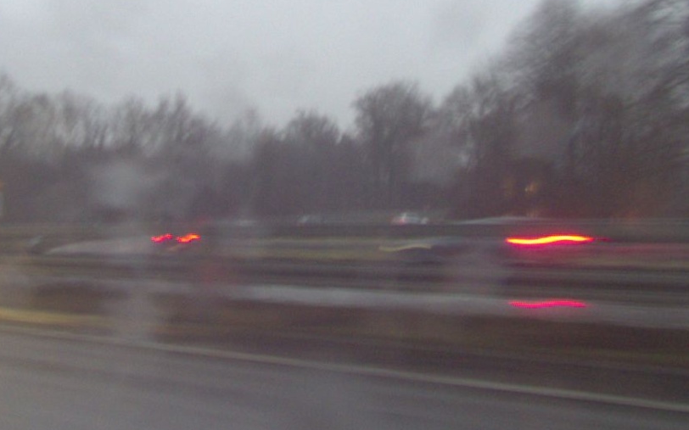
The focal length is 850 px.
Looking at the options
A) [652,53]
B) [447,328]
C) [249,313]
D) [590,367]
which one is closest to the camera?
[590,367]

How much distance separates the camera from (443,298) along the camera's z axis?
10.6 metres

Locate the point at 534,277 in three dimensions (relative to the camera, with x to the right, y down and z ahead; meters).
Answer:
(1.97, 0.65, 9.65)

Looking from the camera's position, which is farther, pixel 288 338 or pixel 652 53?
pixel 652 53

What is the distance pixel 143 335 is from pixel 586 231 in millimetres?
5540

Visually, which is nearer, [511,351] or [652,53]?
[511,351]

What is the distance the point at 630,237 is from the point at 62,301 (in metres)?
8.48

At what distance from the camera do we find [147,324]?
36.8ft

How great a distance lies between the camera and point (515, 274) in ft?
31.9

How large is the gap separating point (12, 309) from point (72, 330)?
5.47 feet

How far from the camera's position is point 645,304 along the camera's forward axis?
9.27 metres

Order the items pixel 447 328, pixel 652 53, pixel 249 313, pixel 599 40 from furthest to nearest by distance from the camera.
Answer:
1. pixel 599 40
2. pixel 652 53
3. pixel 249 313
4. pixel 447 328

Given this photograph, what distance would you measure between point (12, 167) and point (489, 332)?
3440 centimetres

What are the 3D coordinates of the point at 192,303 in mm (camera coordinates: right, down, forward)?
(-2304, 1301, 12613)

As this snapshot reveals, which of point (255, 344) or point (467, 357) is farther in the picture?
point (255, 344)

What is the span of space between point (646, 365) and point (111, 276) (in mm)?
7696

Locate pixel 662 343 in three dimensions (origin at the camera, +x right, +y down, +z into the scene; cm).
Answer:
(295, 119, 881)

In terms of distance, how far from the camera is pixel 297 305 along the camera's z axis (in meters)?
11.1

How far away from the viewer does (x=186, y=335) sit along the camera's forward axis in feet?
35.6

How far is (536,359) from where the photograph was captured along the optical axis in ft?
29.1

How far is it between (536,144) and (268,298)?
13.6 feet

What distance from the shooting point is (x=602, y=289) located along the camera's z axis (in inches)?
370

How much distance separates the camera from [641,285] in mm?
9189
